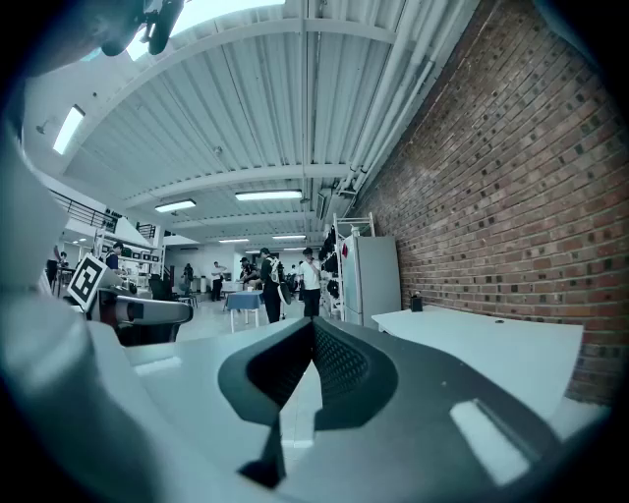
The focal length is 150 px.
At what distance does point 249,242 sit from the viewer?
4535 millimetres

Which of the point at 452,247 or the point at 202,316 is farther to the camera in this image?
the point at 202,316

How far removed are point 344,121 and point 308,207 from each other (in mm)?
2540

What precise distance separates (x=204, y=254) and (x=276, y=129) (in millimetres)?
4422

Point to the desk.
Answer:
(481,344)

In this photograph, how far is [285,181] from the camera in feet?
8.937

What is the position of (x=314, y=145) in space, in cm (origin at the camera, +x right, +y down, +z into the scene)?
(-1.5, -148.6, 197.4)

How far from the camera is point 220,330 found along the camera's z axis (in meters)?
2.381

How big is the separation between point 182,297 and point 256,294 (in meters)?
2.920

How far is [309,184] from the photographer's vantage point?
289.9cm

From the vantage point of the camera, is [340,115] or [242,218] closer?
[340,115]

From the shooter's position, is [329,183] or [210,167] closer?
[210,167]

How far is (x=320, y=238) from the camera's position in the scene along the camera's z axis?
4983mm

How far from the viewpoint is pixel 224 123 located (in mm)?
1401

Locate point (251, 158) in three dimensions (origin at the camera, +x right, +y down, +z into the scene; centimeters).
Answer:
(-103.3, -140.0, 208.9)

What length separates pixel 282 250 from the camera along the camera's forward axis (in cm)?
488.0

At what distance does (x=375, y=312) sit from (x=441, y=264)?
81.4cm

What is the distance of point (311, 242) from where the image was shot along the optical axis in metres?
4.925
